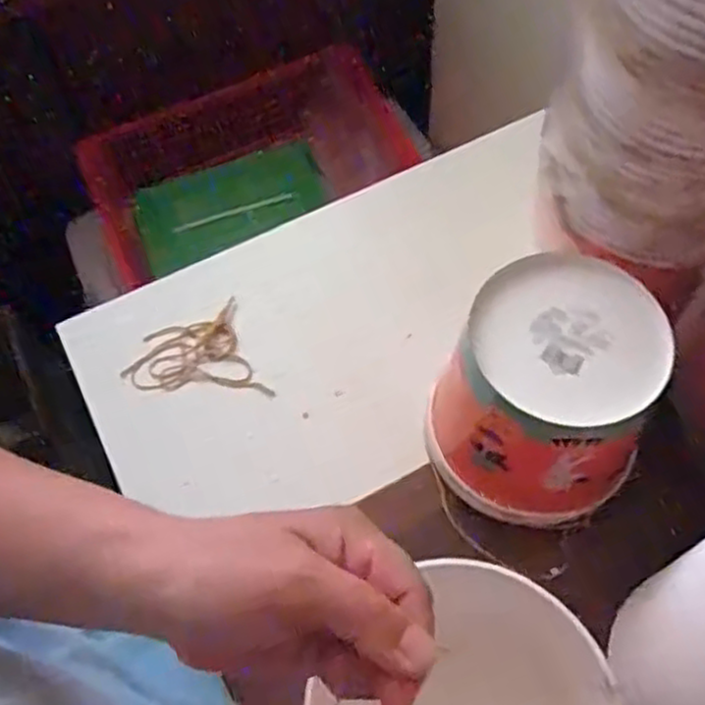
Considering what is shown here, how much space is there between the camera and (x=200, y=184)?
1045 millimetres

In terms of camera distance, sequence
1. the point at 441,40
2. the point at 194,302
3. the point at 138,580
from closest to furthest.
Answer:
the point at 138,580 < the point at 194,302 < the point at 441,40

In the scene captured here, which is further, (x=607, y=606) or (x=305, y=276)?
(x=305, y=276)

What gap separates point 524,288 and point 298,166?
0.641 meters

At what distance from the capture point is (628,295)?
487 mm

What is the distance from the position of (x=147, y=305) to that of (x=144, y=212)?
0.439 m

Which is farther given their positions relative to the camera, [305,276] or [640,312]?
[305,276]

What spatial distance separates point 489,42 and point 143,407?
109.5 centimetres

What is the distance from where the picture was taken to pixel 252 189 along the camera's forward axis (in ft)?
3.459

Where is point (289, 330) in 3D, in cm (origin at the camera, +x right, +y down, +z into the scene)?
(-5.8, -2.0, 66.7)

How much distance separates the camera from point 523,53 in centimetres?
140.3

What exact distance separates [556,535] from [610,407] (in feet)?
0.508

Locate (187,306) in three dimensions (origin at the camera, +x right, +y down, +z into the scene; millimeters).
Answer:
(-154, -42, 674)

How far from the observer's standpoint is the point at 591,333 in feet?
1.577

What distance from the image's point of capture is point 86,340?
2.154ft

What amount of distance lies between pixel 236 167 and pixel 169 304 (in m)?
0.424

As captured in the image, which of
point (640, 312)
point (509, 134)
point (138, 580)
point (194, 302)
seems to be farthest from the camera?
point (509, 134)

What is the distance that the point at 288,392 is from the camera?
63.4 cm

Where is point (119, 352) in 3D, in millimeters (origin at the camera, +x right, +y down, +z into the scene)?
(-209, 0, 650)

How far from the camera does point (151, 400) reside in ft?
2.083

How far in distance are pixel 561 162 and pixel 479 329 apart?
0.144 m

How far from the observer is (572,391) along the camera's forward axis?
1.519 ft
